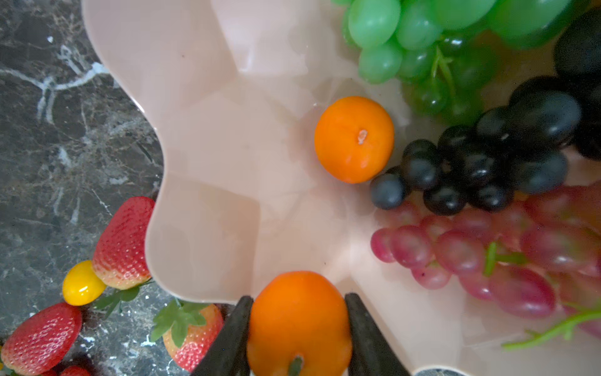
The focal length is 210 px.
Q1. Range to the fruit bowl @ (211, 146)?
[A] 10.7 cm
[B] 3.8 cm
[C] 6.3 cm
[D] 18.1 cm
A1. [A] 10.7 cm

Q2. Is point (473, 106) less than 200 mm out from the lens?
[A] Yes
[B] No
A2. [A] Yes

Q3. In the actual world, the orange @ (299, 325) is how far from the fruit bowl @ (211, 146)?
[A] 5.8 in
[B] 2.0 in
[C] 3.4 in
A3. [C] 3.4 in

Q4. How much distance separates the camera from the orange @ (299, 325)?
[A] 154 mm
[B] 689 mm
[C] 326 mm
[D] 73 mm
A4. [D] 73 mm

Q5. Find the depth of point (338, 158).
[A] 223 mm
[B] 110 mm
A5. [B] 110 mm

